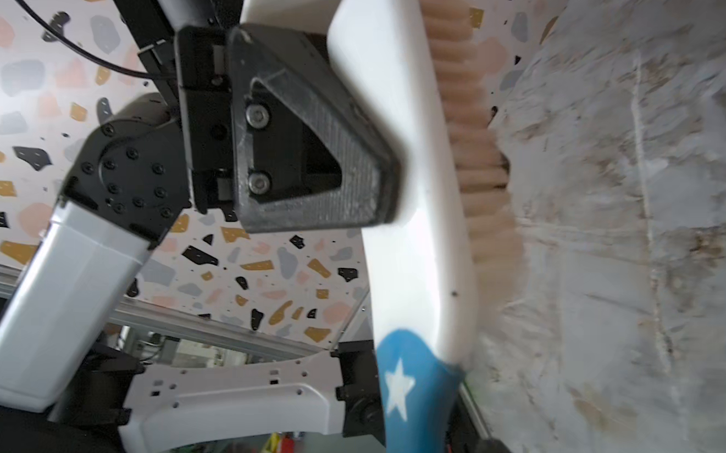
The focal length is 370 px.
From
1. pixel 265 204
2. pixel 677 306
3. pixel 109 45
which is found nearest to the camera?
pixel 265 204

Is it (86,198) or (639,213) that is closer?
(86,198)

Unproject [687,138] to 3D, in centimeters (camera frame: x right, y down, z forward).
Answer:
(27.2, -6.8, 31.2)

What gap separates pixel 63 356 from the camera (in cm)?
26.5

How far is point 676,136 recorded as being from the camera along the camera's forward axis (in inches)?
12.61

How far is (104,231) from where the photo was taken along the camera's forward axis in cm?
22.5

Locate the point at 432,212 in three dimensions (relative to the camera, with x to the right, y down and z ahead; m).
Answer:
(0.015, -0.002, 0.078)

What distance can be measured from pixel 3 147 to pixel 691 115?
2.593 ft

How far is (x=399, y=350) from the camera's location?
8.3cm

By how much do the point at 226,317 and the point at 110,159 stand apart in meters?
0.554

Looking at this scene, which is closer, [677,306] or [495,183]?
[495,183]

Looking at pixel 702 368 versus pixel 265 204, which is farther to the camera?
pixel 702 368

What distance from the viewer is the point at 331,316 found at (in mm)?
753

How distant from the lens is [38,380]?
10.58 inches

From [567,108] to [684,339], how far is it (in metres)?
0.266

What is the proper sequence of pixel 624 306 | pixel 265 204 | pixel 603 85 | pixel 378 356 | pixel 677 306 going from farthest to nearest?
pixel 603 85
pixel 624 306
pixel 677 306
pixel 265 204
pixel 378 356

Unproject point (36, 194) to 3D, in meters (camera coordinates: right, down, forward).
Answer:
(-0.473, -0.042, 0.541)

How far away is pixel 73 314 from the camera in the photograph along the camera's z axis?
0.825 ft

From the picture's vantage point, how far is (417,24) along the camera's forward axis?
0.281 feet

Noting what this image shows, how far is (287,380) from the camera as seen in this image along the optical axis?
354 mm

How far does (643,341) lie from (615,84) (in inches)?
9.83

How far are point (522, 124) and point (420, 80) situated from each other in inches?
18.37

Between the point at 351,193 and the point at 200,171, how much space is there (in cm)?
8.4
